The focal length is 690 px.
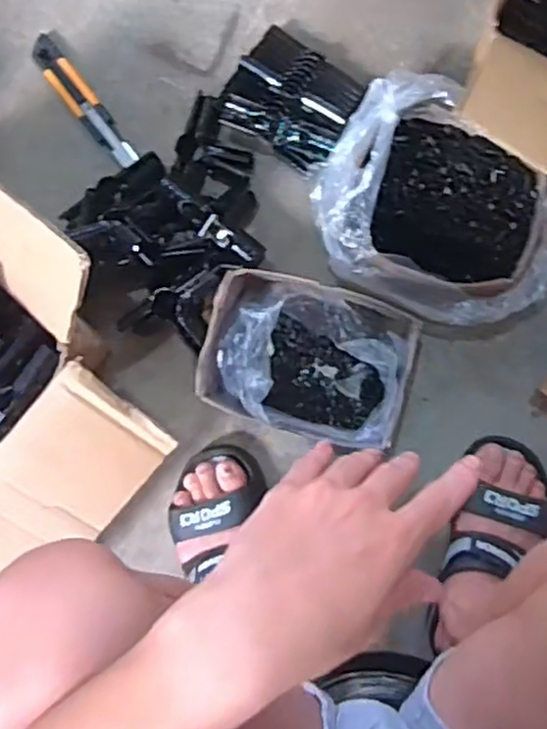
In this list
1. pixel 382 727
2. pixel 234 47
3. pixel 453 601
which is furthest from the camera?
pixel 234 47

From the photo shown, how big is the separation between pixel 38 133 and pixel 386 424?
51.7 centimetres

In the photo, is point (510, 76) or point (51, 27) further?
point (51, 27)

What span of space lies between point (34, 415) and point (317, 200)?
35.3 centimetres

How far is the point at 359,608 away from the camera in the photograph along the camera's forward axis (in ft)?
1.101

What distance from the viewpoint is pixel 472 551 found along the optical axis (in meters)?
0.707

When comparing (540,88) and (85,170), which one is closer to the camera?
(540,88)

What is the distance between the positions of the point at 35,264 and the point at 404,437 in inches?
16.91

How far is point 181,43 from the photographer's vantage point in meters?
0.797

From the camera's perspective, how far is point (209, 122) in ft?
2.522

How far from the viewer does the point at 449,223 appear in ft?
2.434

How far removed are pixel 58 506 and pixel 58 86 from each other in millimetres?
470

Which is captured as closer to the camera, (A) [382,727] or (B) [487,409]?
(A) [382,727]

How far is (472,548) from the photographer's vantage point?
708 millimetres

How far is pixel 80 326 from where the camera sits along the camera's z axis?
2.432 feet

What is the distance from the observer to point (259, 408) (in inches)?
26.60

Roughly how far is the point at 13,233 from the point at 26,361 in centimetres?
14.2

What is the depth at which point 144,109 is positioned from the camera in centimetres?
79.8

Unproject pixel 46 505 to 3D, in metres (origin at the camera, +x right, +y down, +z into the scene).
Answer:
(-0.223, 0.138, 0.707)

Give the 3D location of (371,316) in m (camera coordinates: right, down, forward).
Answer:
(0.110, -0.054, 0.767)

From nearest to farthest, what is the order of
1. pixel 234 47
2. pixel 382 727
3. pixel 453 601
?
1. pixel 382 727
2. pixel 453 601
3. pixel 234 47

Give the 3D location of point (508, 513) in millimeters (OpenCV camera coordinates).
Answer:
(249, 157, 726)

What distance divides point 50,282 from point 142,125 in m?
0.276
